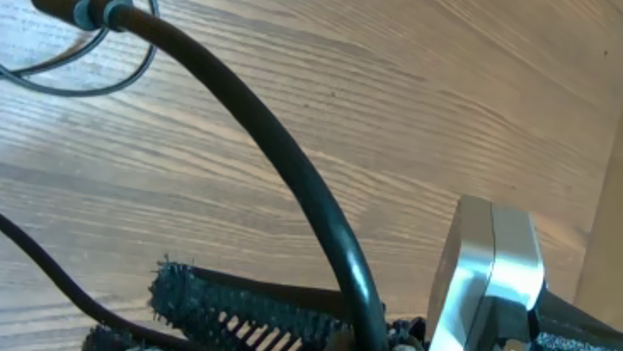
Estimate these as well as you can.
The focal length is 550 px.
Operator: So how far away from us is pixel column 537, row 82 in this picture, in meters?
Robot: 0.771 m
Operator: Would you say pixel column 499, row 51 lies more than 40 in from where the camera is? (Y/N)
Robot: N
